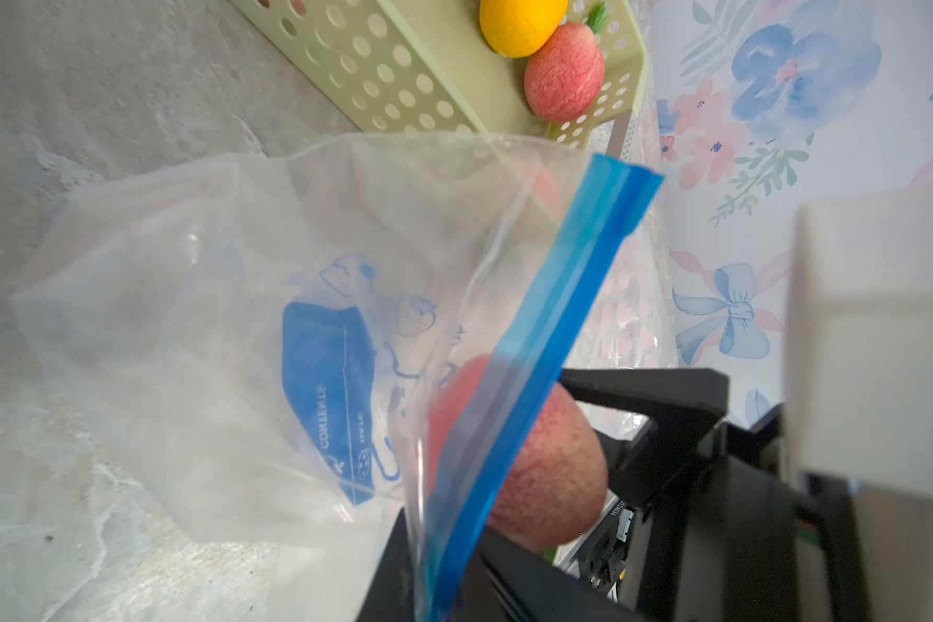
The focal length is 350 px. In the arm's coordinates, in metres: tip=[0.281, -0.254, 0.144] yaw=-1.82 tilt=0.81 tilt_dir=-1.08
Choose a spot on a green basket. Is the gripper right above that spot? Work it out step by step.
Green basket: at (402, 61)
Going straight down, the gripper lands at: (432, 518)
Error right in the picture ≈ 0.026 m (measured in the arm's xy plane; from this camera angle, the point appears left of the landing spot)
Error up in the picture ≈ 0.164 m
Picture right, in the arm's axes = (cos(yaw), sin(yaw)) = (cos(-1.82), sin(-1.82)) = (-0.247, -0.969)
Picture up, in the arm's axes = (-sin(yaw), cos(yaw)) = (0.969, -0.247)
Move = error right · picture right + error up · picture up = 0.026 · (-0.247, -0.969) + 0.164 · (0.969, -0.247) = (0.152, -0.066) m
New position = tip + move = (0.281, -0.254) + (0.152, -0.066) = (0.433, -0.320) m
Distance to move = √(0.152² + (-0.066)²) = 0.166 m
Lined up (within 0.02 m)? 0.166 ≥ 0.02, so no
